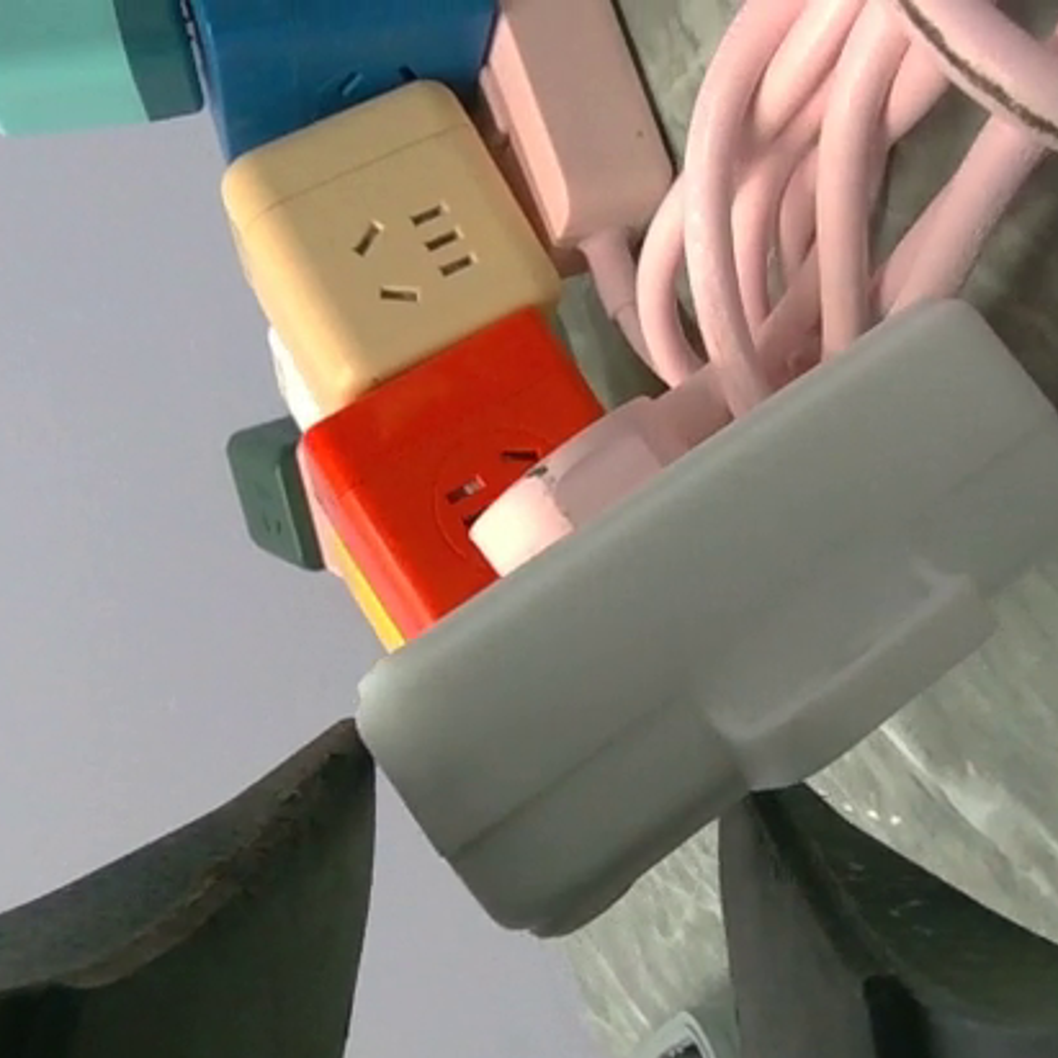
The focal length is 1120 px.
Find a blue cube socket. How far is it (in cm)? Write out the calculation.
Location: (302, 57)
Edges: (204, 81), (477, 81)
Size in the image = 477 - 204 = 273 px
Real size: about 6.0 cm
Depth = focal length * real size / size in the image = 1120 * 6.0 / 273 = 24.6 cm
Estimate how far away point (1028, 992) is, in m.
0.069
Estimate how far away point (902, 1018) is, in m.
0.065
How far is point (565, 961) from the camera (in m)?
0.615
